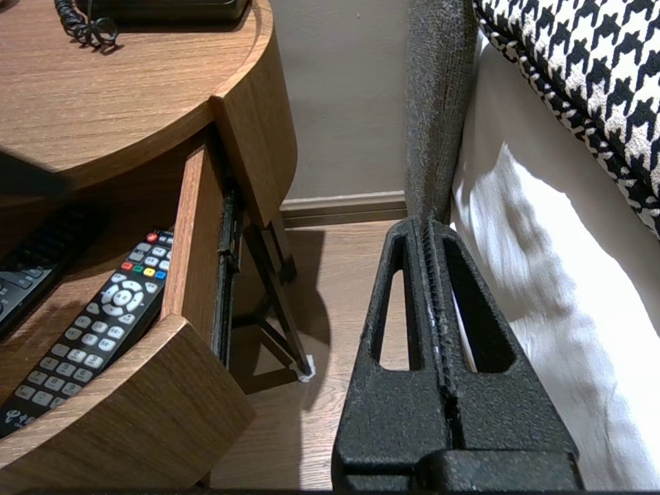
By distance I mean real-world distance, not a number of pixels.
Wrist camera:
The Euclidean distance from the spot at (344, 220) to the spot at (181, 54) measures 90 cm.
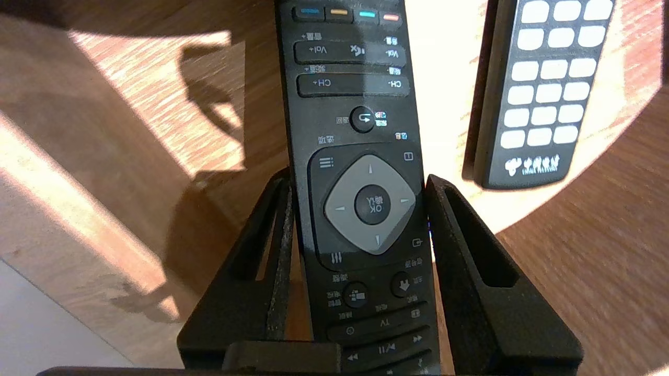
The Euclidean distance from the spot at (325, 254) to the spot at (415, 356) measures 4 cm.
